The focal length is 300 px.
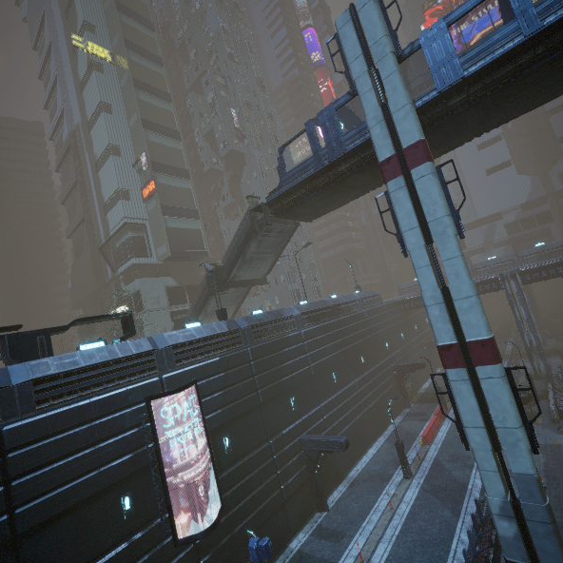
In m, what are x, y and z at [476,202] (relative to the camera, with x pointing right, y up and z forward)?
(44.23, 17.94, 68.08)

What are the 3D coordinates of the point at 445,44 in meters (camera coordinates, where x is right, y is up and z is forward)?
(7.37, 10.65, 13.59)

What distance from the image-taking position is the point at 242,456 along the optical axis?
709 inches

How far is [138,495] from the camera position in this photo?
13.5 m

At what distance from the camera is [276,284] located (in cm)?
4959

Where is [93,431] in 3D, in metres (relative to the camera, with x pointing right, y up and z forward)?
(-7.82, -6.25, 12.80)

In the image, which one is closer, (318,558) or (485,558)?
(485,558)

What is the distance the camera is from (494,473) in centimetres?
1248

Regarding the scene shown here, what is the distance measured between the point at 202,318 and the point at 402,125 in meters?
22.0

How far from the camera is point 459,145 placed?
57.4 ft

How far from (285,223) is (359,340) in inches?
586

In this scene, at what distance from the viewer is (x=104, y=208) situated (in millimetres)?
40903

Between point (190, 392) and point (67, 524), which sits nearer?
point (67, 524)

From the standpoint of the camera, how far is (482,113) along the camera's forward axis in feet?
47.8

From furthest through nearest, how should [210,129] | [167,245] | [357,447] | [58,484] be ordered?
[210,129]
[167,245]
[357,447]
[58,484]

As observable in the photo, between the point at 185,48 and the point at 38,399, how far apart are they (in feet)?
229

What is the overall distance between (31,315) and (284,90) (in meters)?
83.4

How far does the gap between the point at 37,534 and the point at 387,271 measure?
74246mm

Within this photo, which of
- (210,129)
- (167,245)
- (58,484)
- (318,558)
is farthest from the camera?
(210,129)

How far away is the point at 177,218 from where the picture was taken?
39.6 m

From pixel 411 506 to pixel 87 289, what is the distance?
48.5 m

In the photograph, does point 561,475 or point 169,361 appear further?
point 561,475

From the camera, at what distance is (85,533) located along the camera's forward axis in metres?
11.9
